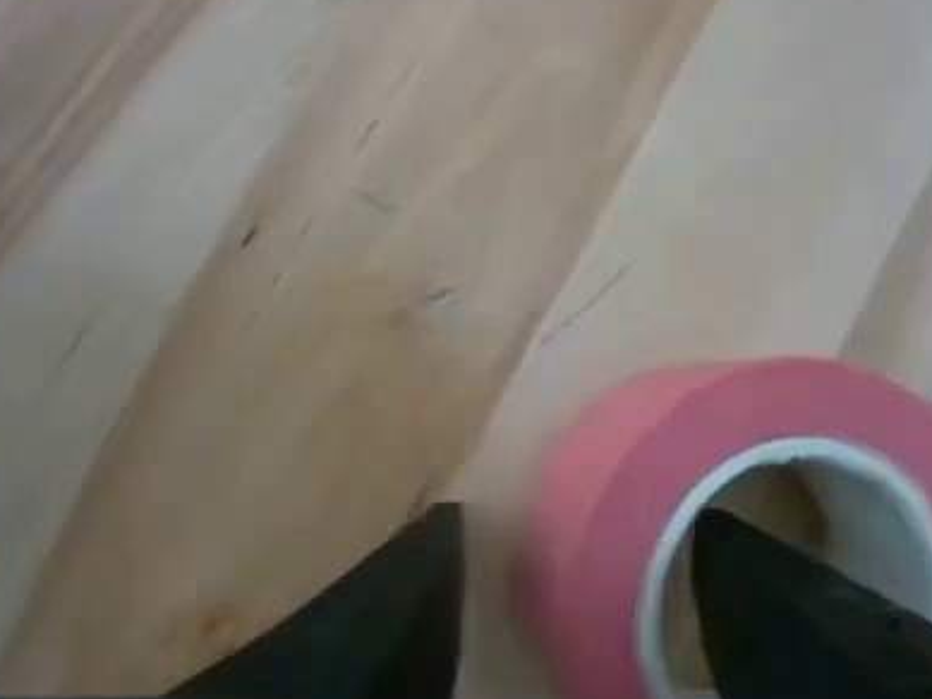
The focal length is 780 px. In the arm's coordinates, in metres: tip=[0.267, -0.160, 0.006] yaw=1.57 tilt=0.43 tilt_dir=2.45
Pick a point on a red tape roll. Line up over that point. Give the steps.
Red tape roll: pixel (604, 535)
Spot straight below the gripper: (582, 543)
Offset right in the image ≈ -0.003 m
Offset up in the image ≈ 0.004 m
Image right, in the arm's axes = (cos(yaw), sin(yaw)) = (cos(1.57), sin(1.57)) = (0.001, 1.000)
Image up, in the arm's axes = (-sin(yaw), cos(yaw)) = (-1.000, 0.001)
Move = offset right × image right + offset up × image up = -0.003 × (0.001, 1.000) + 0.004 × (-1.000, 0.001) = (-0.004, -0.003) m
Goal = tip + move = (0.267, -0.160) + (-0.004, -0.003) = (0.263, -0.163) m
Distance to move = √((-0.004)² + (-0.003)²) = 0.005 m
Lined up before the move (within 0.02 m)? 0.005 < 0.02, so yes
